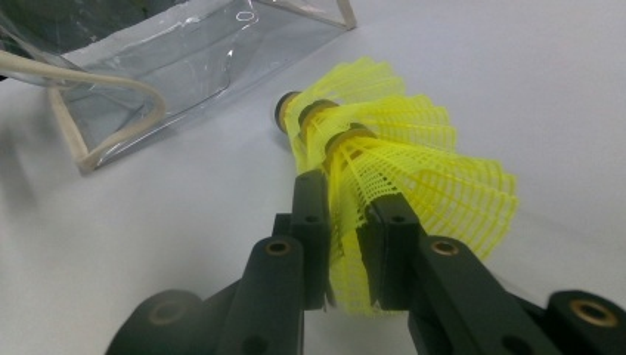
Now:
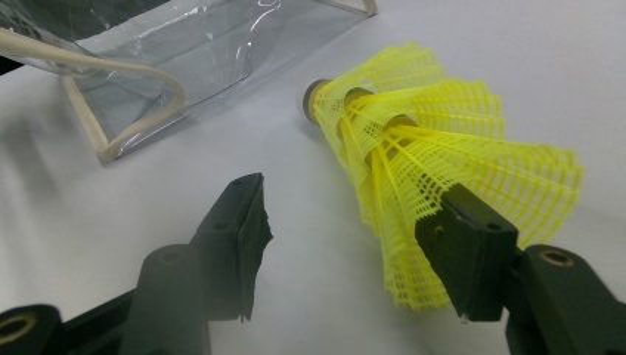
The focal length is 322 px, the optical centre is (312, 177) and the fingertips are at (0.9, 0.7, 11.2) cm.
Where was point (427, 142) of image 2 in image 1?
[371, 155]
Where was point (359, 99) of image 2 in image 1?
[322, 112]
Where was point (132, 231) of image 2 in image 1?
[107, 240]
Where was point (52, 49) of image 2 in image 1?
[34, 64]
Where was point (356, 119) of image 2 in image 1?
[315, 131]
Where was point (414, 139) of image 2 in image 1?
[363, 151]
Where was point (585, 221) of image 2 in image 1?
[535, 227]
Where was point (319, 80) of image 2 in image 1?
[291, 92]
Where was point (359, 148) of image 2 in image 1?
[313, 161]
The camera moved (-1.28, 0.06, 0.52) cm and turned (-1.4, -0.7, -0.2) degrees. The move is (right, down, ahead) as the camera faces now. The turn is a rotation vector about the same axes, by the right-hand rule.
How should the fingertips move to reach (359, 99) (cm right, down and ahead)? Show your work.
Match in image 1: (322, 112)
Lens distortion: small
Without the rotation = (322, 112) rotated by (1.4, 0.7, 0.2) degrees = (326, 104)
Parallax in x = 326 - 359 = -33 px
Pixels from centre = 326 - 312 = 14 px
Depth = (focal length * move right - pixels from centre * move ahead) / parallax = (322 * (-1.28) - 14 * 0.52) / (-33) = (-412.16 - 7.28) / (-33) = -419.44 / (-33) = 12.7 cm
Right of the camera = (x - centre x) * depth / focal length = (359 - 312) * 12.7 / 322 = 1.9 cm
Down from the camera = (y - centre y) * depth / focal length = (99 - 177) * 12.7 / 322 = -3.1 cm
Offset = (right, down, depth) - fingertips = (1.9, -3.1, 12.7) - (0.9, 0.7, 11.2) = (1.0, -3.8, 1.5) cm
Is that point where the fingertips would close? no
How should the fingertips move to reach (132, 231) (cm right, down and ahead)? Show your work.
Match in image 1: (107, 240)
Lens distortion: small
Without the rotation = (107, 240) rotated by (1.4, 0.7, 0.2) degrees = (113, 231)
Parallax in x = 113 - 132 = -19 px
Pixels from centre = 113 - 312 = -199 px
Depth = (focal length * move right - pixels from centre * move ahead) / parallax = (322 * (-1.28) - (-199) * 0.52) / (-19) = (-412.16 - (-103.48)) / (-19) = -308.68 / (-19) = 16.2 cm
Right of the camera = (x - centre x) * depth / focal length = (132 - 312) * 16.2 / 322 = -9.1 cm
Down from the camera = (y - centre y) * depth / focal length = (231 - 177) * 16.2 / 322 = 2.7 cm
Offset = (right, down, depth) - fingertips = (-9.1, 2.7, 16.2) - (0.9, 0.7, 11.2) = (-10.0, 2.0, 5.0) cm
Is that point where the fingertips would close? no
